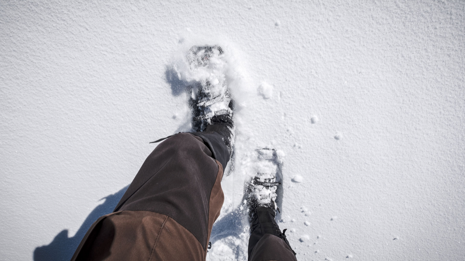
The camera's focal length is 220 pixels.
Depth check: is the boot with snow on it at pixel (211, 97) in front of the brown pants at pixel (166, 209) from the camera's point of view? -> No.
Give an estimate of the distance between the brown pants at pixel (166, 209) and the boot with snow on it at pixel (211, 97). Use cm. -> About 36.1cm.
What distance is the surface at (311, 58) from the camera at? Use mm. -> About 579mm.
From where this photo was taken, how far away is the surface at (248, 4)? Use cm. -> About 56.1cm.
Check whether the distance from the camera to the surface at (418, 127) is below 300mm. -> No.
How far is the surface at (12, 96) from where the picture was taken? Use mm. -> About 596mm.
